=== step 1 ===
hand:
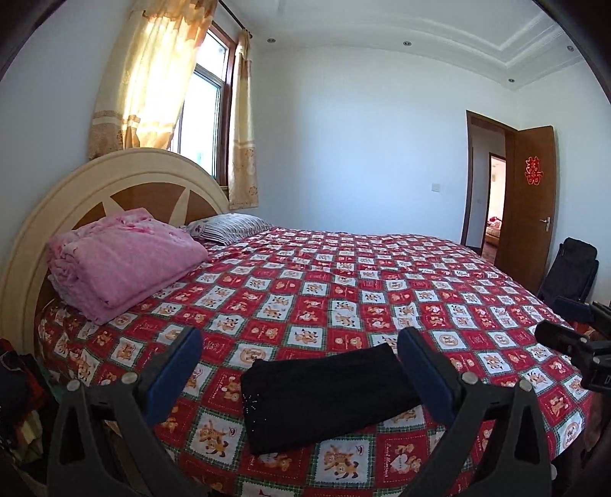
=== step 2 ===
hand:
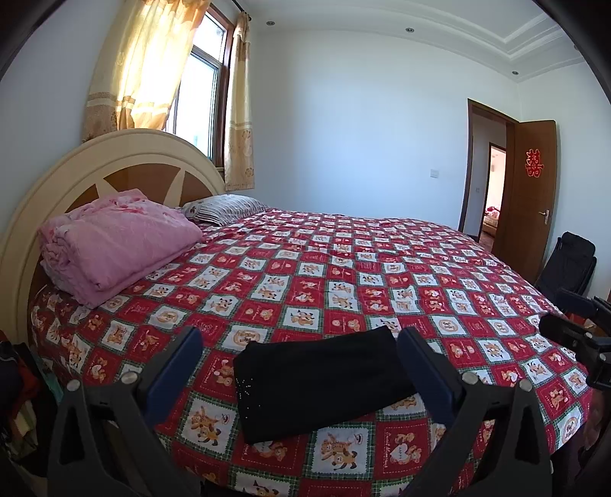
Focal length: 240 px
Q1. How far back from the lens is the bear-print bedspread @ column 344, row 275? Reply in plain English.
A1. The depth is 71.3cm.

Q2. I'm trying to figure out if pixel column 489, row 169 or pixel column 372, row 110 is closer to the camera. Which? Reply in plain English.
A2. The closer one is pixel column 372, row 110.

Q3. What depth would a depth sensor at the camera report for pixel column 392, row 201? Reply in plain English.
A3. 234.0cm or so.

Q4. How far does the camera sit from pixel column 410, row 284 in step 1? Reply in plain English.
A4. Close to 77.5cm.

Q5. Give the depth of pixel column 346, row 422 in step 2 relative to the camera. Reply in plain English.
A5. The depth is 27.3cm.

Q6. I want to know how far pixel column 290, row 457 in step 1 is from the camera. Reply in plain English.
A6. I'd estimate 24.5cm.

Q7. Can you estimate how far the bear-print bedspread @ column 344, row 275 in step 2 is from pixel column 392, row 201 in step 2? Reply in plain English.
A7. I get 197.2cm.

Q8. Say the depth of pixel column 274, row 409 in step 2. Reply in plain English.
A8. 27.9cm from the camera.

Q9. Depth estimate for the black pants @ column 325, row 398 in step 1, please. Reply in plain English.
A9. Its depth is about 32.6cm.

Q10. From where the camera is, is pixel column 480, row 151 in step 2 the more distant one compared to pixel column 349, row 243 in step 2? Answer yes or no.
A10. Yes

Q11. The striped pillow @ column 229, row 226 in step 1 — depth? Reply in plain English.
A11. Estimated at 135.0cm.

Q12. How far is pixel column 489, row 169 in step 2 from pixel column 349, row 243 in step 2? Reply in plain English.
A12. roughly 439.6cm

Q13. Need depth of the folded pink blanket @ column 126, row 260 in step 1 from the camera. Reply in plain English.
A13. 53.1cm or so.

